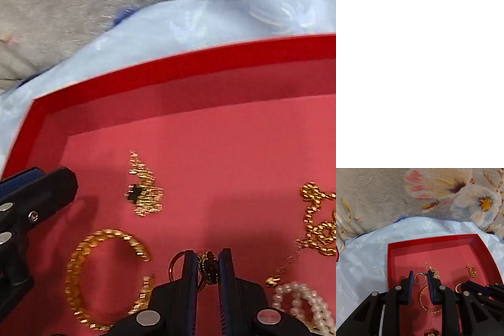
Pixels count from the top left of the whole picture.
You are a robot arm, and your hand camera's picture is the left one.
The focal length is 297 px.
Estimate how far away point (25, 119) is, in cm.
17.7
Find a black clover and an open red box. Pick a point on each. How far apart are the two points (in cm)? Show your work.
Black clover: at (145, 187), depth ≈ 17.9 cm
Open red box: at (209, 69), depth ≈ 16.3 cm
Gap in the image plane ≈ 7.9 cm
Depth gap = 17.9 - 16.3 = 1.6 cm
Straight-line distance = √(gap in the image plane² + depth gap²) = √(7.9² + 1.6²) = 8.1 cm
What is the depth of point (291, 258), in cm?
13.7
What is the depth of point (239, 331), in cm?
7.1
